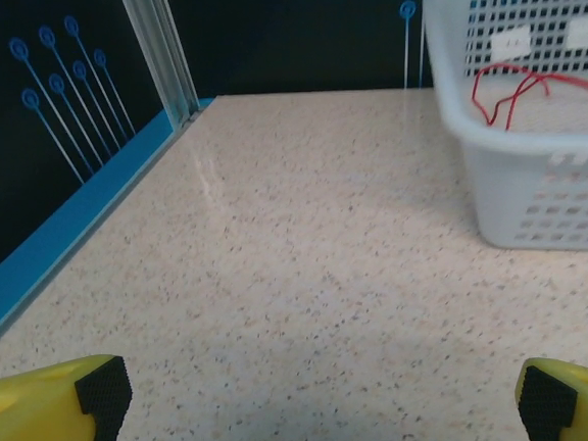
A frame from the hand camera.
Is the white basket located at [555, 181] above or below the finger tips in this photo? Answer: above
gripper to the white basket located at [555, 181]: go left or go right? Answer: right
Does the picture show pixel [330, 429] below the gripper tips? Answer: yes
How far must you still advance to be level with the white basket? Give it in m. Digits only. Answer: 0.130
